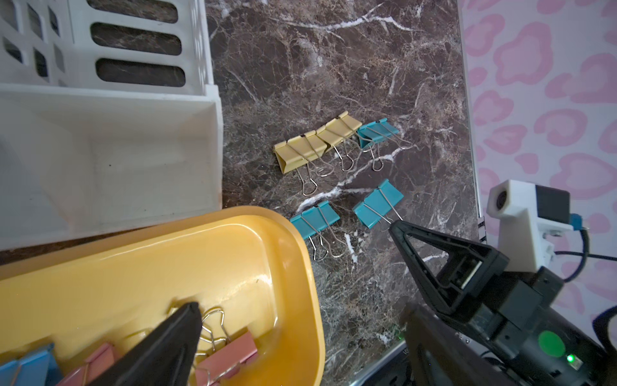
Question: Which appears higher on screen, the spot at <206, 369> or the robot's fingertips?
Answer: In the 2D image, the robot's fingertips appear higher than the spot at <206, 369>.

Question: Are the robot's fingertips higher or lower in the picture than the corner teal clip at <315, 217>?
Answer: The robot's fingertips are lower in the picture.

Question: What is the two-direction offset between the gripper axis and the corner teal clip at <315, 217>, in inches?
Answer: It's 0.6 in to the right and 1.7 in down.

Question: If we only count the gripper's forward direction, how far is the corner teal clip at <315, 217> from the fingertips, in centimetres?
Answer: 13.8 cm in the pointing direction.

